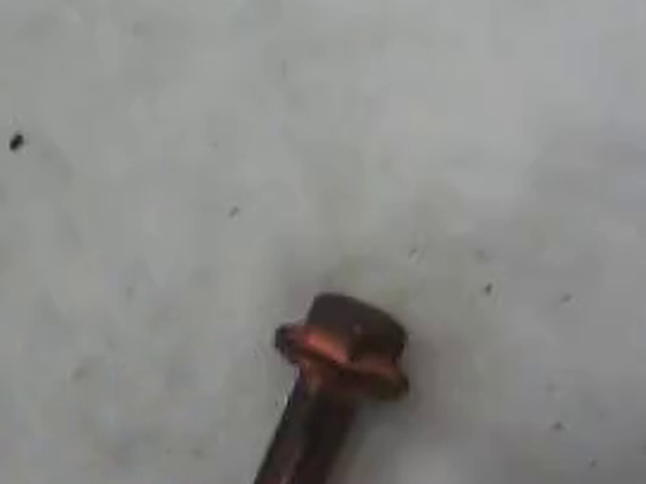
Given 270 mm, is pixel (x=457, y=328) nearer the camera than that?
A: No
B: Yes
B
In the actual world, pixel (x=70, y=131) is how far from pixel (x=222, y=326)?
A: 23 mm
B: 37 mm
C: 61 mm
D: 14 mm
B
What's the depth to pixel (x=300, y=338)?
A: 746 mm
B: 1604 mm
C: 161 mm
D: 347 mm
C
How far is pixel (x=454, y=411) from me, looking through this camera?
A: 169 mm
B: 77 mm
A
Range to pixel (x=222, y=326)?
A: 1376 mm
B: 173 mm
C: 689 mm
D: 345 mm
B
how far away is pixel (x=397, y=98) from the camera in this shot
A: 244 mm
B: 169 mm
B
